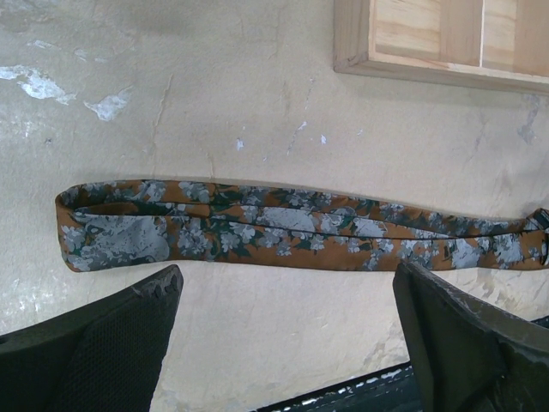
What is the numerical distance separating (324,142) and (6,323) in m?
0.25

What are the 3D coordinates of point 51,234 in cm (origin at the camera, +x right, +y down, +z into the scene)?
(-13.9, 1.8, 24.6)

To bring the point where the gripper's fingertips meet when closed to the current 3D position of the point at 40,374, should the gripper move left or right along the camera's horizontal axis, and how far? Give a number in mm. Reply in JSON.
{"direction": "left", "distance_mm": 54}

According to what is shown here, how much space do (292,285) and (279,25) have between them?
0.676 feet

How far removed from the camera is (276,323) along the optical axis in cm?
31.4

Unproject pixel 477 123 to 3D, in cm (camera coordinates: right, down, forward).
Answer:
(21.3, -8.7, 36.7)

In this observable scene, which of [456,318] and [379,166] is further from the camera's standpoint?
[379,166]

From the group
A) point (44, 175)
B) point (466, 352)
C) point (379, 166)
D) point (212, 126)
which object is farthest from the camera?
point (379, 166)

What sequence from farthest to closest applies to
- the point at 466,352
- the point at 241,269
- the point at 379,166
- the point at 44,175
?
the point at 379,166
the point at 241,269
the point at 44,175
the point at 466,352

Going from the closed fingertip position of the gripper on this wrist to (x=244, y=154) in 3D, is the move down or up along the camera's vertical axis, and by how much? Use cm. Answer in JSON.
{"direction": "up", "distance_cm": 6.5}

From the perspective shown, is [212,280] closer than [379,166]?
Yes

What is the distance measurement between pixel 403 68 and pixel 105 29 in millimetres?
206

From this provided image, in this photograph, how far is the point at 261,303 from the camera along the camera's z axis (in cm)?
30.6

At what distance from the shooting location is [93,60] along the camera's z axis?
24.0cm

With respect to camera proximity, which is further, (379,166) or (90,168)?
(379,166)

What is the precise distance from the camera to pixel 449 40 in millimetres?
317

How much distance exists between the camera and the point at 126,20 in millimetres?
243

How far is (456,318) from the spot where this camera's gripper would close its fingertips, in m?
0.07

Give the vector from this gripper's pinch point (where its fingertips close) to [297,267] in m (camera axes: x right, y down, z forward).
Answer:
(0.011, 0.025, 0.160)

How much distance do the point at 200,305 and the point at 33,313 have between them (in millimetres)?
104

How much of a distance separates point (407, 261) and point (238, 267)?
161mm

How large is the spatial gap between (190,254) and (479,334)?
0.21 metres

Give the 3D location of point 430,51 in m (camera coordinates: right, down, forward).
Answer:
(0.143, -0.143, 0.325)

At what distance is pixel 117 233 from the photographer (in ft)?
0.72

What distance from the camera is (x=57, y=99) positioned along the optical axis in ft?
0.78

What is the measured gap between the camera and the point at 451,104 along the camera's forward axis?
1.147 feet

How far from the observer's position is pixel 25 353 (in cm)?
7.3
